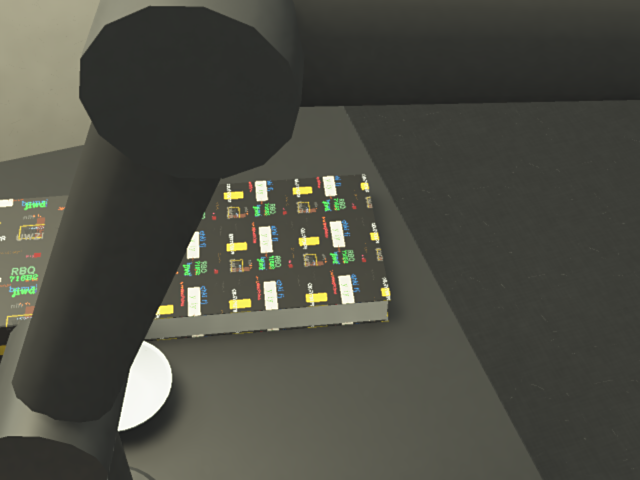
distance from the spot at column 223, row 438 to the book at column 278, row 261 is roughly 16.1 cm
From the lens, the book at column 278, row 261 is about 78.0 cm away.
For the spot at column 271, row 23 versus the spot at column 391, row 168, the deeper object is the spot at column 391, row 168.
The distance from the camera to the spot at column 140, row 207 is 34.6 cm.
The photo places the spot at column 392, row 71 at a depth of 32.2 cm.
